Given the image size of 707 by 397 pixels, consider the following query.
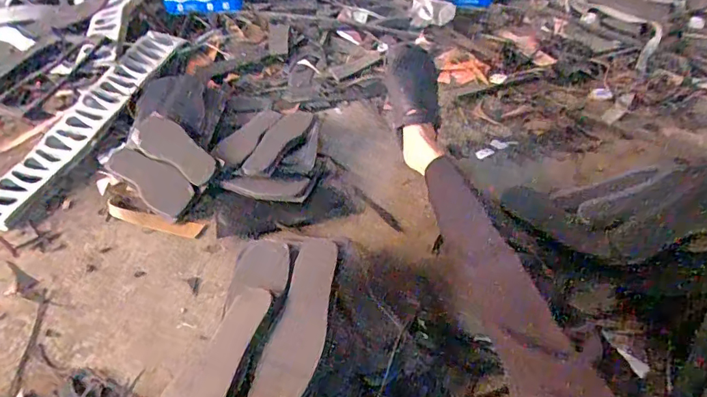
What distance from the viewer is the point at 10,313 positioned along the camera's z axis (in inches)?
30.01

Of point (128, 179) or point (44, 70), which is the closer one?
point (128, 179)

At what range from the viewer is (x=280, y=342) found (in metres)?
0.682

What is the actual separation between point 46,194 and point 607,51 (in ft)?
5.287

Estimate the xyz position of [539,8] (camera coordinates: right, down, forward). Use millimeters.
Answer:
(692, -709, 1784)

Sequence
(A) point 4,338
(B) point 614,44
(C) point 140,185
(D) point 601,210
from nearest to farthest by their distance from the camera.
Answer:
(A) point 4,338, (D) point 601,210, (C) point 140,185, (B) point 614,44

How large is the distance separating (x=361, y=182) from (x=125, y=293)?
20.68 inches

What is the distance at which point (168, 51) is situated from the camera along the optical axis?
3.994 feet

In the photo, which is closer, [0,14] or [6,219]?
[6,219]

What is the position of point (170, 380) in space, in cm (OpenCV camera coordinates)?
(-25.7, 25.6, 67.3)

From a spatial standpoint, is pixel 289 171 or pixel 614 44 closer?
pixel 289 171

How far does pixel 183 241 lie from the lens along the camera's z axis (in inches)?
34.52

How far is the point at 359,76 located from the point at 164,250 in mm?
680

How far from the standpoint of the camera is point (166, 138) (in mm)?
992

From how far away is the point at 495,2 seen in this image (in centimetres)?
176.2

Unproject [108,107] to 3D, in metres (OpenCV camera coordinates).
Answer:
(-0.554, -0.207, 1.082)

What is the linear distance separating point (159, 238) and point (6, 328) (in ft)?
0.854

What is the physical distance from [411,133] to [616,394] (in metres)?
0.564

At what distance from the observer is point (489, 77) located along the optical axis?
1.323m

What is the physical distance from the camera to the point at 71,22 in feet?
4.462

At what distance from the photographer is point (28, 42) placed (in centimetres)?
126.4

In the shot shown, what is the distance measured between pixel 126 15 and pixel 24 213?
64.4 centimetres

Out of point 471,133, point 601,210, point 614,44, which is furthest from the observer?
point 614,44
